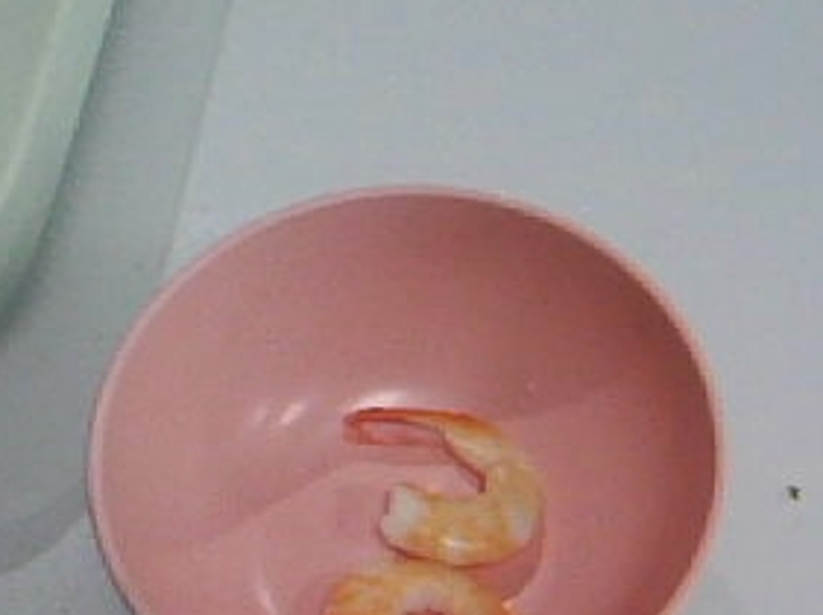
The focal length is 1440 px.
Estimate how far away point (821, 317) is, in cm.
39.2
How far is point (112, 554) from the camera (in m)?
0.292
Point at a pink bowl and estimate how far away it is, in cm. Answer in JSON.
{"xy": [385, 297], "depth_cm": 35.0}
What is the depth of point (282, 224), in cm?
33.1
